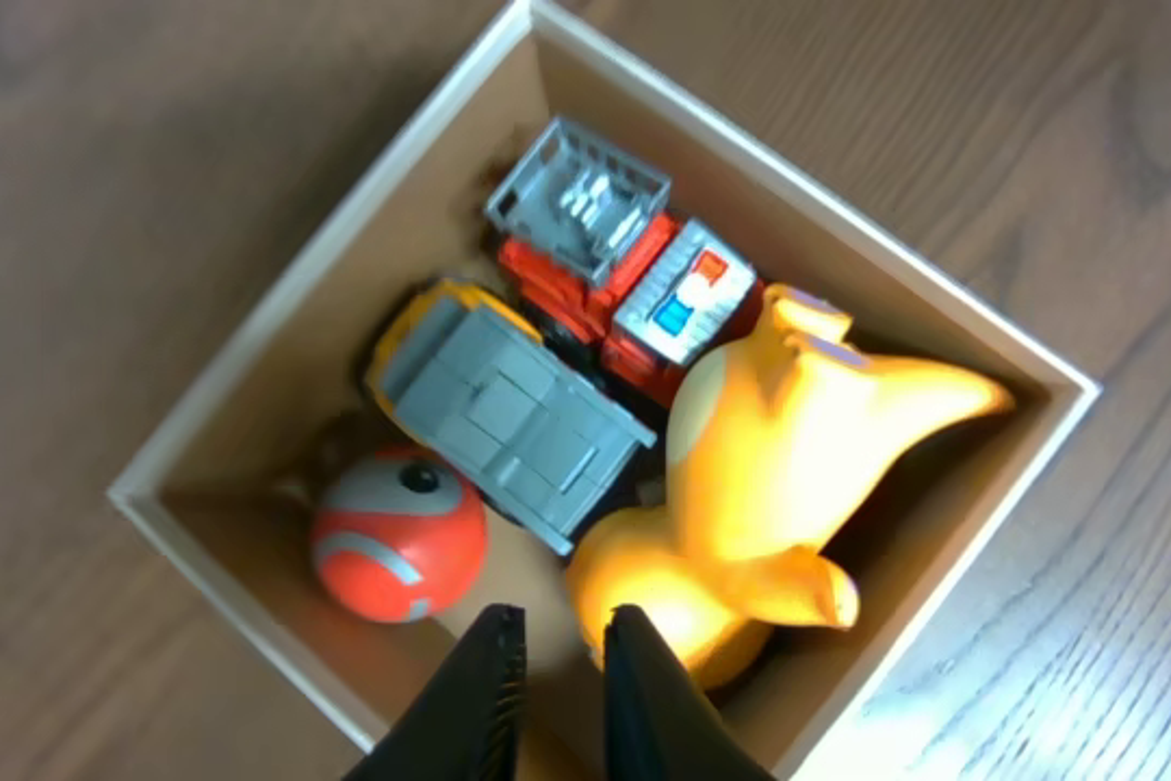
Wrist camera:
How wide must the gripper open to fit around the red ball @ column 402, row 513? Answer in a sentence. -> The real width of the red ball @ column 402, row 513 is roughly 2.1 inches.
